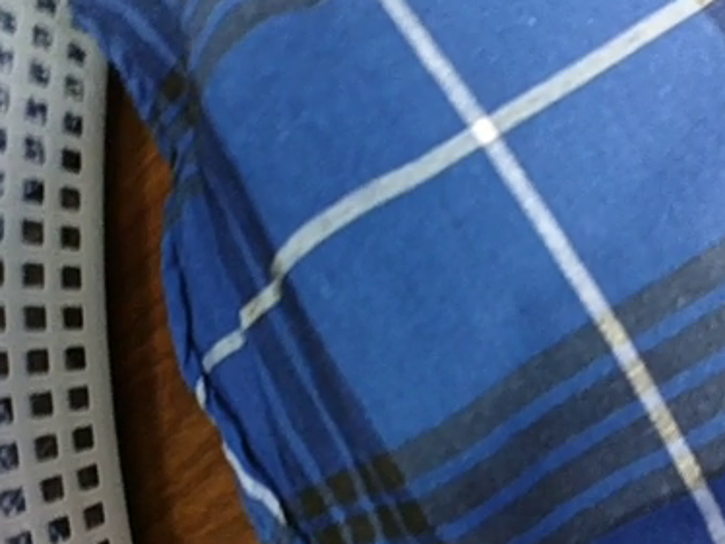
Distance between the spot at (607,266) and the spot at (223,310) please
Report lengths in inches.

It comes to 3.3 in.

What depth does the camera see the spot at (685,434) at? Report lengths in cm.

Roughly 8.9 cm from the viewpoint.

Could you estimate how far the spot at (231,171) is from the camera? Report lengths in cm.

Looks like 11.9 cm.

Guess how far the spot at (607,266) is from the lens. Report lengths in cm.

Depth: 9.7 cm.

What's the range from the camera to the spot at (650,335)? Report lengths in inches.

3.7 in or so.

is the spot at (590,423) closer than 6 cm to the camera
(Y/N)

N

